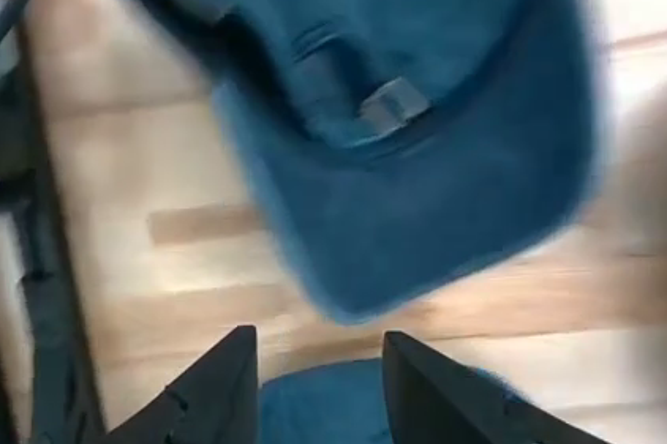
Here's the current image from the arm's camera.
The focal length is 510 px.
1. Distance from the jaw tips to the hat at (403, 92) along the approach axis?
Roughly 15.6 cm ahead of the tips.
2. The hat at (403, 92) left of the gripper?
no
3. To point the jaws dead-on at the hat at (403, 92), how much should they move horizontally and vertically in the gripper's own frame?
Move the gripper 4.8 cm to the right and 4.8 cm up.
